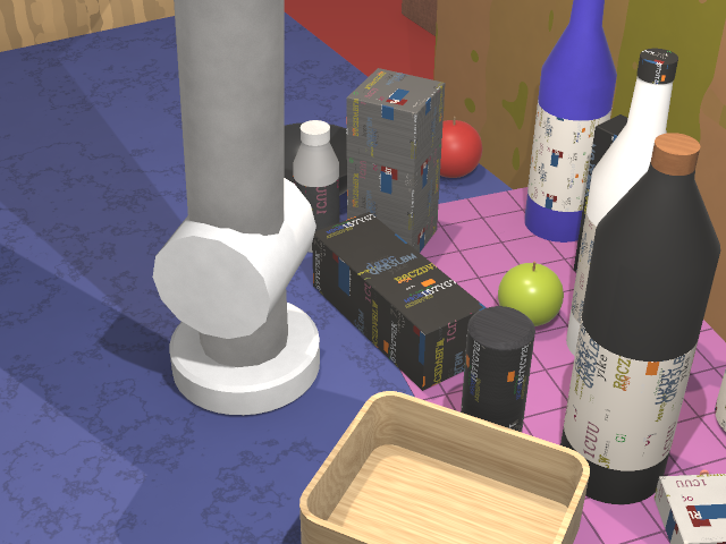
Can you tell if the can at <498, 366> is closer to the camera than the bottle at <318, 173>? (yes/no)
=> yes
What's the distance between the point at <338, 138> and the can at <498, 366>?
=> ~515 mm
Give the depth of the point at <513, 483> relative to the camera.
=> ~868 mm
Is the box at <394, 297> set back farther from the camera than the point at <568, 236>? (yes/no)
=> no
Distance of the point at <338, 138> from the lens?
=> ~1264 mm
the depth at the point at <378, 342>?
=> ~1007 mm
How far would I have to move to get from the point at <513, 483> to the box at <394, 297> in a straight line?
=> ~203 mm
